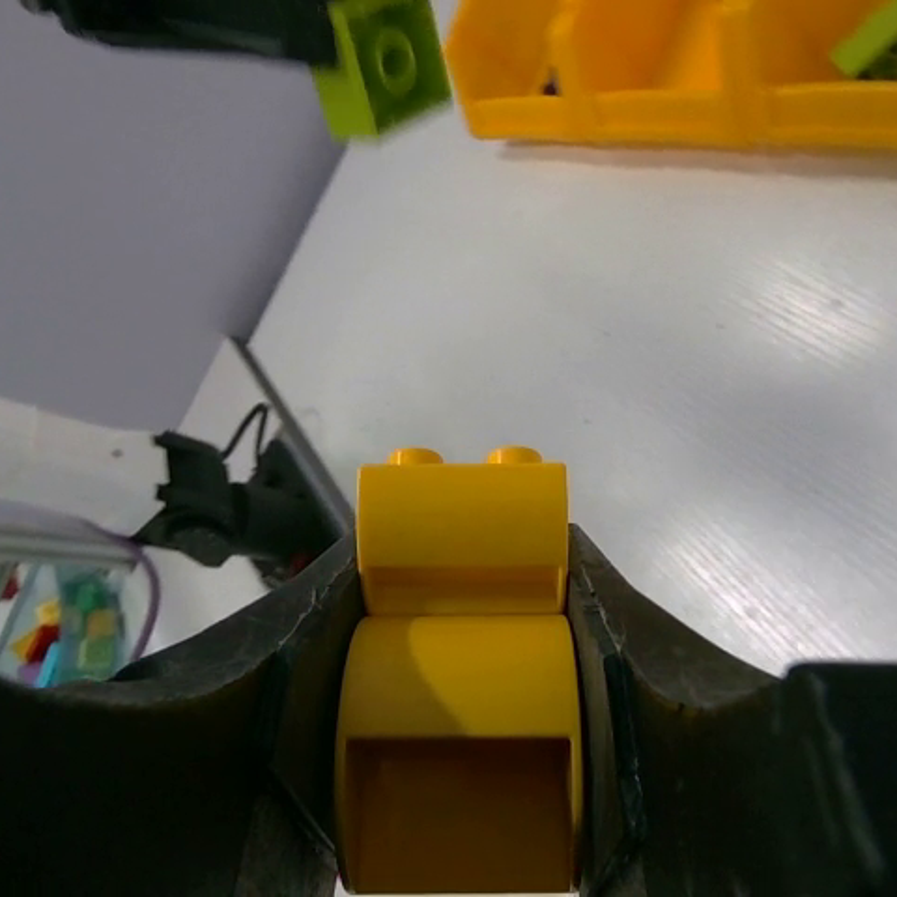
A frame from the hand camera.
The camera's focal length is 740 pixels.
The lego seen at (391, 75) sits 124 millimetres from the gripper's fingertips.
